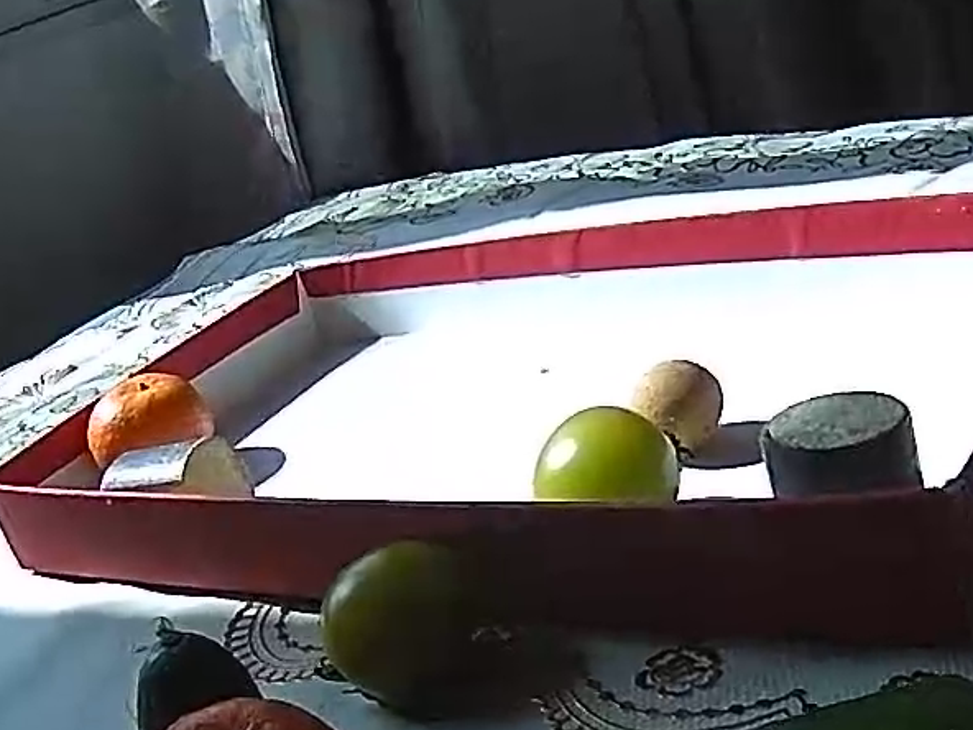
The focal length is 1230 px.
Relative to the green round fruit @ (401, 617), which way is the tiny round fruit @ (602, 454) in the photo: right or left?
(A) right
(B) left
(A) right
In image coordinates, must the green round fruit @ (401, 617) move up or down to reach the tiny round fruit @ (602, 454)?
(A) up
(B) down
(A) up
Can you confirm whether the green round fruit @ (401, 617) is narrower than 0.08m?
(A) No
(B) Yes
(B) Yes
